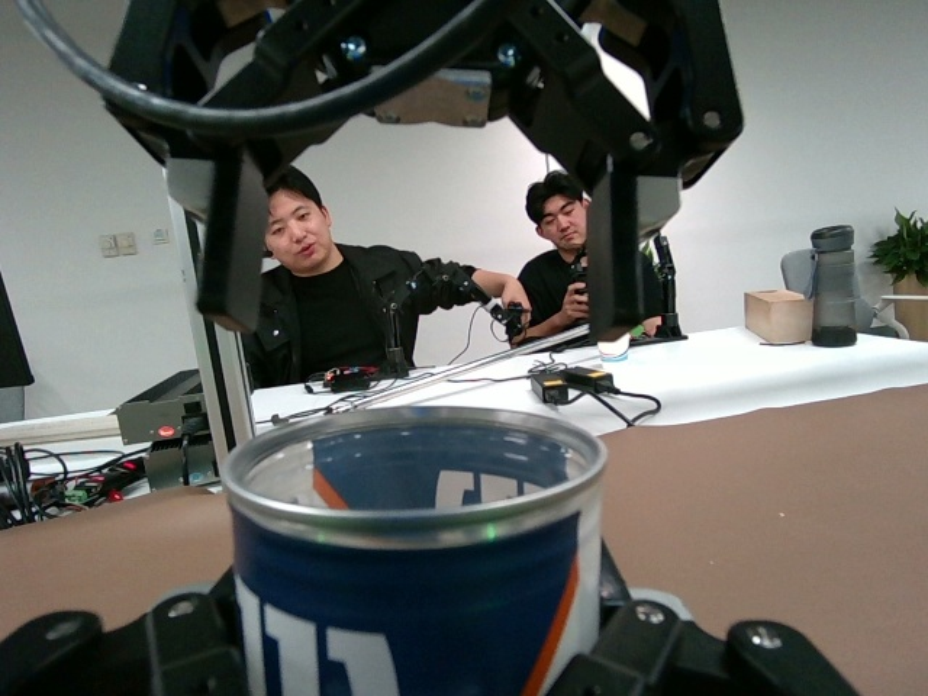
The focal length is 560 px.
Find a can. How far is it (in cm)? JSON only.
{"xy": [416, 543], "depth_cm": 9.0}
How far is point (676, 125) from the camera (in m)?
0.161
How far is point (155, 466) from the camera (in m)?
0.705
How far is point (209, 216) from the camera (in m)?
0.153
